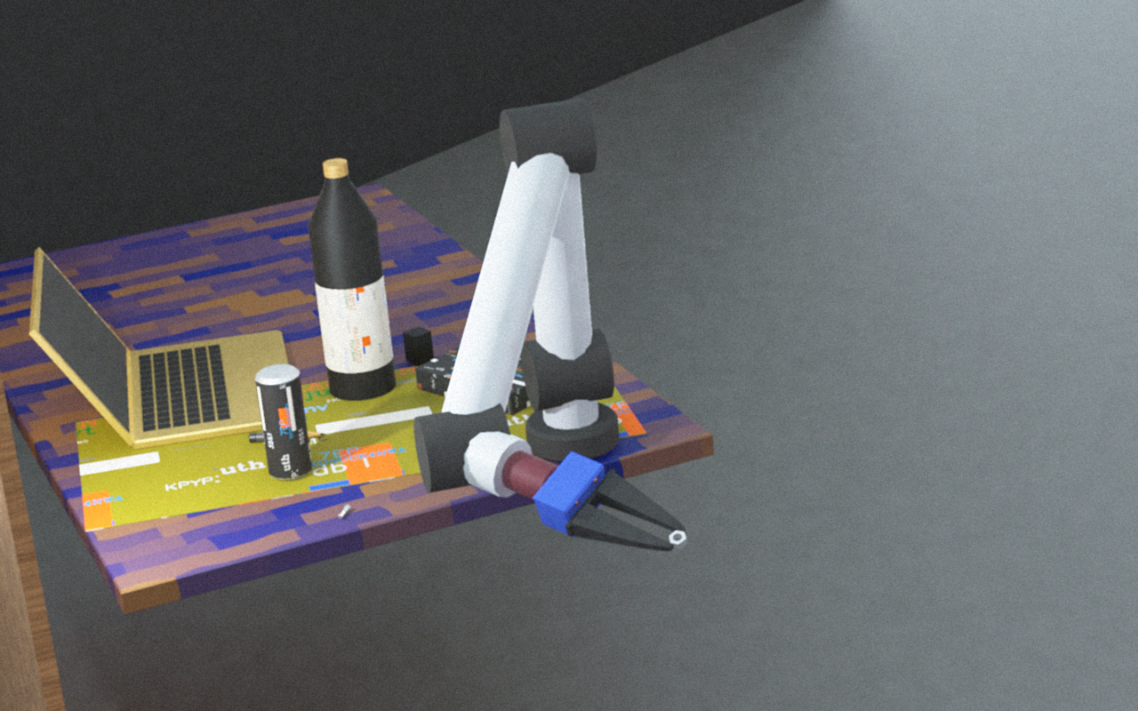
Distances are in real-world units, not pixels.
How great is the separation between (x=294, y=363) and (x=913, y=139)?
3.277 metres

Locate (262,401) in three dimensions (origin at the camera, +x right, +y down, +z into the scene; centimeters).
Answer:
(-36.4, 5.4, 265.4)

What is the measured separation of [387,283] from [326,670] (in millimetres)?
719

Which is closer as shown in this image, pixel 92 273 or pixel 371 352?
pixel 371 352

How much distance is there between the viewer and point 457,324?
3122mm

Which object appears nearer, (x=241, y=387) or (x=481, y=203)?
(x=241, y=387)

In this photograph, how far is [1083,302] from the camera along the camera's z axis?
483.4cm

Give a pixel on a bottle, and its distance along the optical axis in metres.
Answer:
(350, 290), 2.840 metres

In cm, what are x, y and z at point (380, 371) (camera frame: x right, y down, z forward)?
(-24.4, 2.1, 289.7)

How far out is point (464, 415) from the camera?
242.2 cm

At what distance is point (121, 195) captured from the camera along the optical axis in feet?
17.567

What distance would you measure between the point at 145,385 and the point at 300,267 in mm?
481

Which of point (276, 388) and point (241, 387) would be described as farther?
point (241, 387)

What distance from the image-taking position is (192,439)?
9.250ft

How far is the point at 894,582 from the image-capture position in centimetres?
376.0

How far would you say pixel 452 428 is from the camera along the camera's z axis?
2409 mm

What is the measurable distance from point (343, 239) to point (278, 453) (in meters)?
0.305

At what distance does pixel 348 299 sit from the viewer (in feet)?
9.333

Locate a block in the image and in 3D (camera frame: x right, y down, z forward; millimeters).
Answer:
(418, 346), at (-201, -12, 2983)
